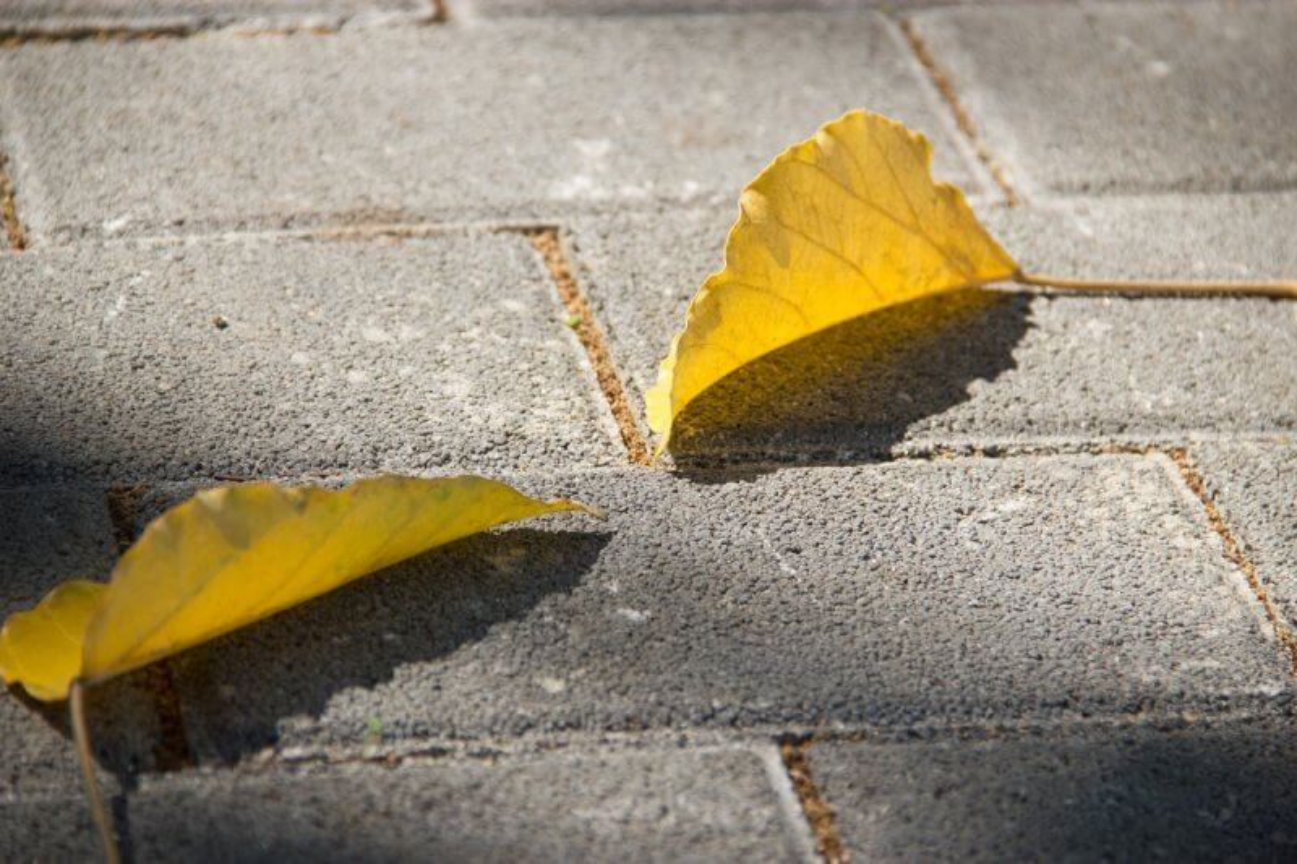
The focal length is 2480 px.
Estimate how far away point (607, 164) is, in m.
0.59
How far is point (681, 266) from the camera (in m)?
0.55
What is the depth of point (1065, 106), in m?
0.63
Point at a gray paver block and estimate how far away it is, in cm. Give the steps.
Position in the image: (764, 610)
Opposite edges: (180, 658), (1234, 577)
Span in pixels = sqrt((1234 - 180)^2 + (658 - 577)^2) = 1057 px
Real span ≈ 19.2 cm
Distance from the camera = focal length * real span / span in pixels = 2480 * 19.2 / 1057 = 45.0 cm
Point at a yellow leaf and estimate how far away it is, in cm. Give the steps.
Position in the image: (824, 253)
Opposite edges: (646, 396), (931, 179)
Span in pixels = sqrt((931 - 646)^2 + (396 - 179)^2) = 358 px
Real span ≈ 7.2 cm
Distance from the camera = focal length * real span / span in pixels = 2480 * 7.2 / 358 = 49.9 cm
